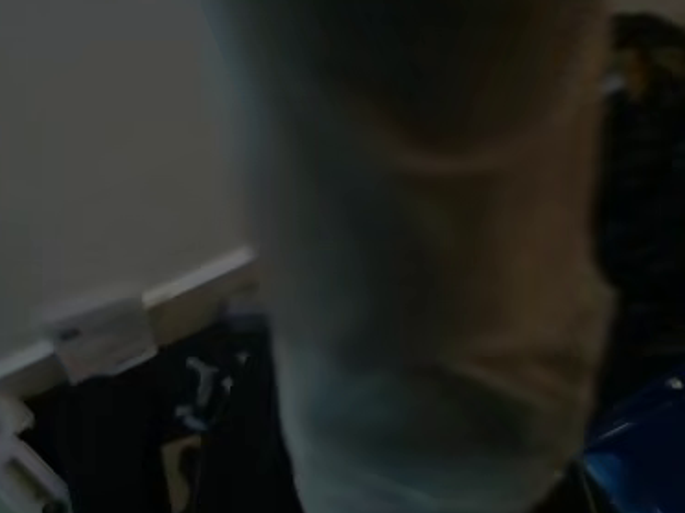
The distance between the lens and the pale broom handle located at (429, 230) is 41 millimeters.
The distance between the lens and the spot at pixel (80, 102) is 434 millimeters.
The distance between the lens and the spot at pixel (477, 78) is 46 millimeters.
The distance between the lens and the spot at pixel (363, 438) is 58 millimeters.
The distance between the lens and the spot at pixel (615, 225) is 617 millimeters.
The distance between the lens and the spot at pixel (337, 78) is 48 millimeters.
